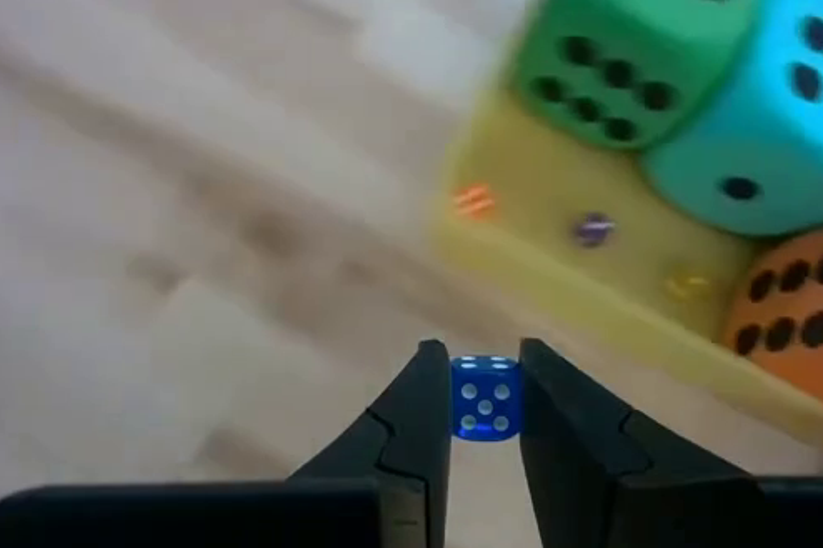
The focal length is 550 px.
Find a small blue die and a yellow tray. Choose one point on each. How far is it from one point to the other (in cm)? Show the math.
Small blue die: pixel (487, 397), depth ≈ 10.4 cm
Yellow tray: pixel (578, 234), depth ≈ 27.0 cm
Gap across the image ≈ 7.5 cm
Depth gap = 27.0 − 10.4 = 16.6 cm
Straight-line distance = √(gap across the image² + depth gap²) = √(7.5² + 16.6²) = 18.2 cm
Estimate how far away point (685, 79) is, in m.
0.217
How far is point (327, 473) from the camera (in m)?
0.060
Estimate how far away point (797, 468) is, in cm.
27.0
